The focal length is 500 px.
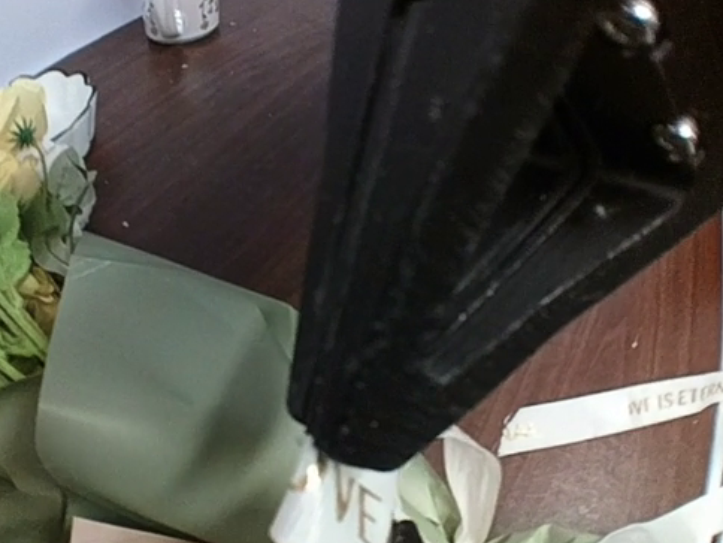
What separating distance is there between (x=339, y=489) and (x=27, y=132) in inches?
11.70

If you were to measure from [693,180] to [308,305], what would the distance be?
56 mm

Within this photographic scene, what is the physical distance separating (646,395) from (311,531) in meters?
0.278

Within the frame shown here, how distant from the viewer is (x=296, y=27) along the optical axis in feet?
1.751

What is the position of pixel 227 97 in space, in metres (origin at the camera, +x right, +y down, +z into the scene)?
(-0.122, -0.157, 0.428)

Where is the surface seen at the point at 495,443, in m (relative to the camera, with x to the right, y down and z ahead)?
(0.070, 0.090, 0.248)

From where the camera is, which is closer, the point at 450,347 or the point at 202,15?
the point at 450,347

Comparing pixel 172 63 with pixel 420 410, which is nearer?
pixel 420 410

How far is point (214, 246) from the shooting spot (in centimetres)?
31.7

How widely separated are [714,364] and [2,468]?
40.5cm

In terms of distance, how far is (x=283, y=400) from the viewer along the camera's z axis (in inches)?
5.27

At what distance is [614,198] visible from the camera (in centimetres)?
6.7

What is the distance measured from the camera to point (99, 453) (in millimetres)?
102

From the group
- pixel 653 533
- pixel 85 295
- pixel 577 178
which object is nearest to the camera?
pixel 577 178

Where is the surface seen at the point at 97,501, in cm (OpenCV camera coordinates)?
(-6.9, 5.9, 10.9)

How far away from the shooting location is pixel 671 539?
21.2 cm

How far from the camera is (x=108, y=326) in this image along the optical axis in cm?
12.6

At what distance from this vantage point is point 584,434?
0.828 ft

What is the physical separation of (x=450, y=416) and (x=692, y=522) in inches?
10.38

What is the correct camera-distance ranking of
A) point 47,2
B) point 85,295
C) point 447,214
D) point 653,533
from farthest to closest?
point 47,2 → point 653,533 → point 85,295 → point 447,214

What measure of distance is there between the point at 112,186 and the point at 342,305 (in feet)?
1.146

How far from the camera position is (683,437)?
0.829ft

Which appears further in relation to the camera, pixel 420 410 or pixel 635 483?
pixel 635 483
